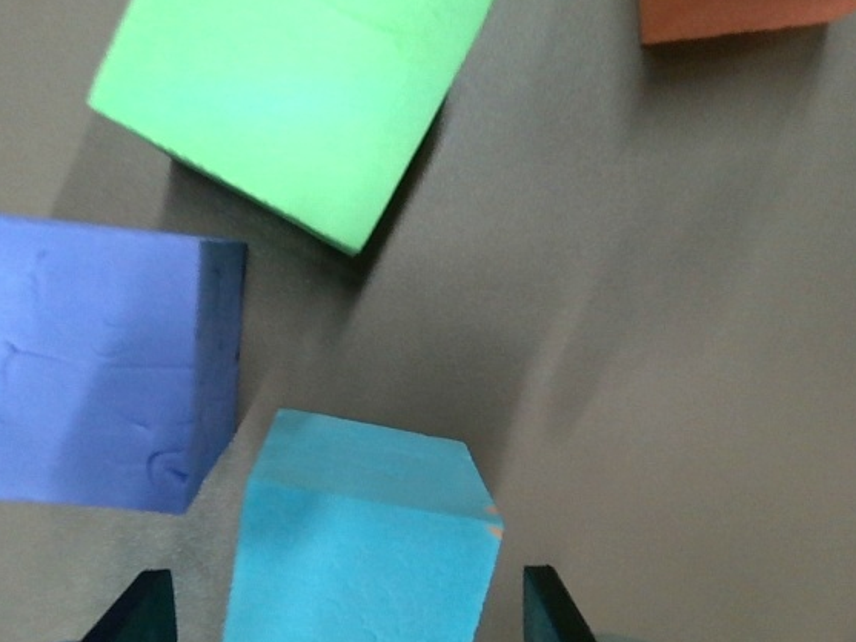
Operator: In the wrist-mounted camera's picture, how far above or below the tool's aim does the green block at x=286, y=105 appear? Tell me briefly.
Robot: Around 4.5 inches up, I think.
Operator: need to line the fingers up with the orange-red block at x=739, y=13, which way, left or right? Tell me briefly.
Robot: I'm going with right.
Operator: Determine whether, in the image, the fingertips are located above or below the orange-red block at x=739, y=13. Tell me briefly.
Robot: The fingertips appear below the orange-red block at x=739, y=13 in the image.
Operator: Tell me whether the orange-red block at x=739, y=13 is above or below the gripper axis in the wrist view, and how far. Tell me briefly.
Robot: 5.9 inches up.
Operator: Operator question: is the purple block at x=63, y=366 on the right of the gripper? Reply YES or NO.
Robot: NO
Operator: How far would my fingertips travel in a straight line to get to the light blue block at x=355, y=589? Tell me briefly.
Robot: The fingertips are 1.0 inches from the light blue block at x=355, y=589.
